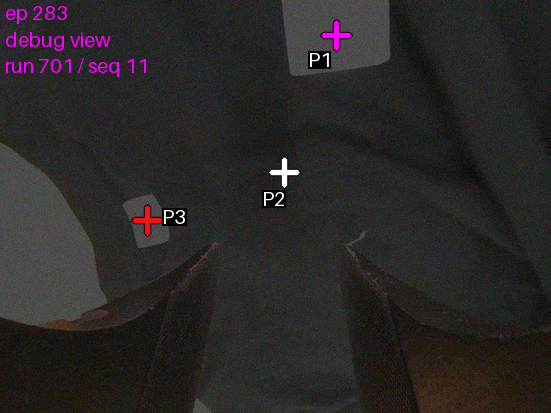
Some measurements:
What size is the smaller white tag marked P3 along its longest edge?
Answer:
0.033m
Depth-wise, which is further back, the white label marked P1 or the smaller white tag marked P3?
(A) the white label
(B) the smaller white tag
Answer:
(B)
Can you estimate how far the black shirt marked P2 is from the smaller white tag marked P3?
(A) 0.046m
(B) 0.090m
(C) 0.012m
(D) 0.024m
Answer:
(B)
